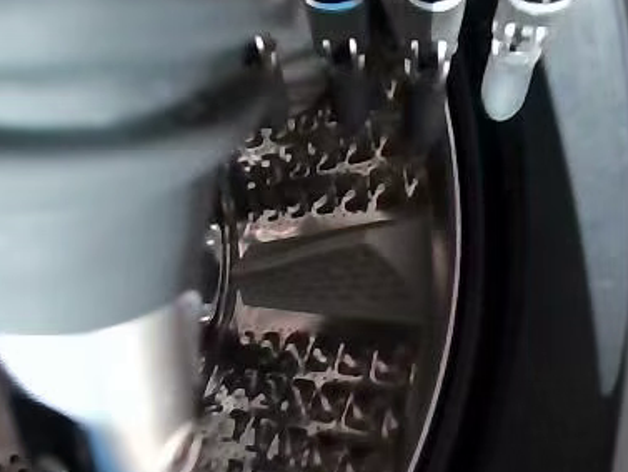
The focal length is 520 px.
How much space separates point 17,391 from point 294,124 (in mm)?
389

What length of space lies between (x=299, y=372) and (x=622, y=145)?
296 millimetres

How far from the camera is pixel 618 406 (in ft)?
0.477

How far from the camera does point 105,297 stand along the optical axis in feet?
0.211

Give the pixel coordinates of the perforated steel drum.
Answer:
(330, 379)

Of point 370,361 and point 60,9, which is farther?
point 370,361

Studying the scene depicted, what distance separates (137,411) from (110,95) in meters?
0.044

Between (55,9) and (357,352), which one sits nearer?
(55,9)

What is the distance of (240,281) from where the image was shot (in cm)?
49.0

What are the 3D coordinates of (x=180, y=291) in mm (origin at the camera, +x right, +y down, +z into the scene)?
(-17, 7, 71)

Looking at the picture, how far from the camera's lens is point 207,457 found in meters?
0.423

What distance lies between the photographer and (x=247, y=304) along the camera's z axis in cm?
48.7

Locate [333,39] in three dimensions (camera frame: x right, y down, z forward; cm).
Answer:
(0.5, -4.9, 13.3)

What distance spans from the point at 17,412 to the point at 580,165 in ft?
0.607

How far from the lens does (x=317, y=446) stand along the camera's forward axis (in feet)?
1.158

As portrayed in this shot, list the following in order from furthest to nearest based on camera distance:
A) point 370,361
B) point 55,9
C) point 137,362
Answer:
point 370,361
point 137,362
point 55,9

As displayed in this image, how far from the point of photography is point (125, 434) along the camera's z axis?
7.6cm

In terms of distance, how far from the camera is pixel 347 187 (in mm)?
395
